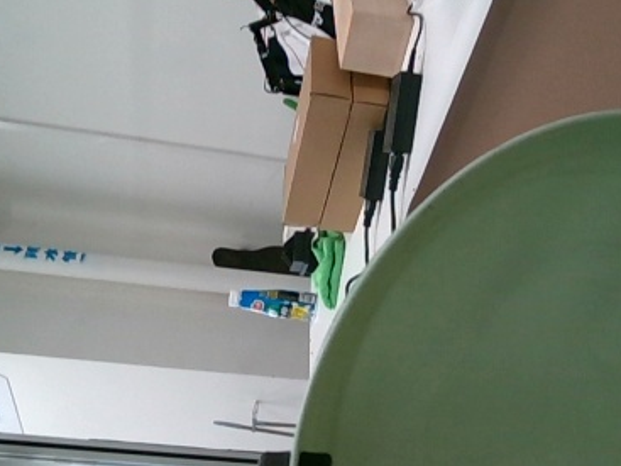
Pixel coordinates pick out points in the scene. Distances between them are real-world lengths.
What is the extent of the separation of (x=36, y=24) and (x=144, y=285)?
4.090 feet

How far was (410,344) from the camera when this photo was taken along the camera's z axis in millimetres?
167

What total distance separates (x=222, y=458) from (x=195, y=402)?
1825 mm

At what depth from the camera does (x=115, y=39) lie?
2609mm

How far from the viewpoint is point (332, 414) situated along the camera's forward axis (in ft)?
0.532

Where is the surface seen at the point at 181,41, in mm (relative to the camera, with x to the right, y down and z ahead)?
(-504, -753, 2616)

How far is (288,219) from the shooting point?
1.206 m

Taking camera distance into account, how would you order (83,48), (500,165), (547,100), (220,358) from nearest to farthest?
(500,165) → (547,100) → (83,48) → (220,358)

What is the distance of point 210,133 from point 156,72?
0.341 meters

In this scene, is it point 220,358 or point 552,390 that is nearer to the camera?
point 552,390

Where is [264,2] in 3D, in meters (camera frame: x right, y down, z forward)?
(-0.120, -0.614, 1.766)

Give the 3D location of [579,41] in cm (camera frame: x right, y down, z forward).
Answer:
(18.2, -12.9, 43.6)

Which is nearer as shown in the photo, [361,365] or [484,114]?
[361,365]

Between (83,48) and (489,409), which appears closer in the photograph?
(489,409)

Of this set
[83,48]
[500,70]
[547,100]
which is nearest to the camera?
[547,100]

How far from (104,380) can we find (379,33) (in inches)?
97.15

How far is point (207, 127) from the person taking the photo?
285.4 cm

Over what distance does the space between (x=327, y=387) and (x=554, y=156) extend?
0.079m

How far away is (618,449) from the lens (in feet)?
0.614

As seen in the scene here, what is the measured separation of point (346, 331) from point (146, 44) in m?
2.665

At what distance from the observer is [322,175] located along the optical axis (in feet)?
3.669

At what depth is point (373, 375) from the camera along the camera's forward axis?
0.166 metres

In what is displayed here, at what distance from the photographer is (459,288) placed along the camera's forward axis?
0.547ft
